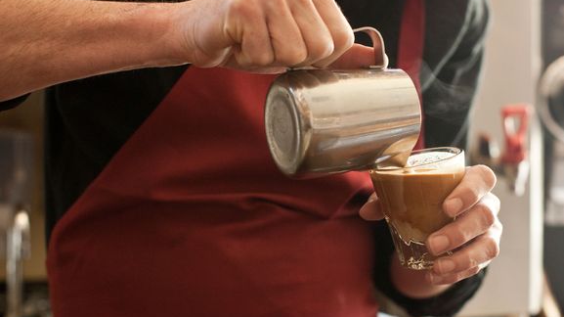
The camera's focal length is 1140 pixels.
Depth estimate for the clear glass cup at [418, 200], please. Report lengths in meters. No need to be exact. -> 0.90 meters.
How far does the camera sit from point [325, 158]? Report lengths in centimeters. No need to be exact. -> 82 centimeters.
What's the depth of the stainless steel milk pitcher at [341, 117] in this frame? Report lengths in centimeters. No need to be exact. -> 82 centimeters.
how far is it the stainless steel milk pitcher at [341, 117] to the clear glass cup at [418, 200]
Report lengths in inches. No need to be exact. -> 5 inches.
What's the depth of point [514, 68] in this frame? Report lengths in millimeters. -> 1563 millimeters.
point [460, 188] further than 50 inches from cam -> No.
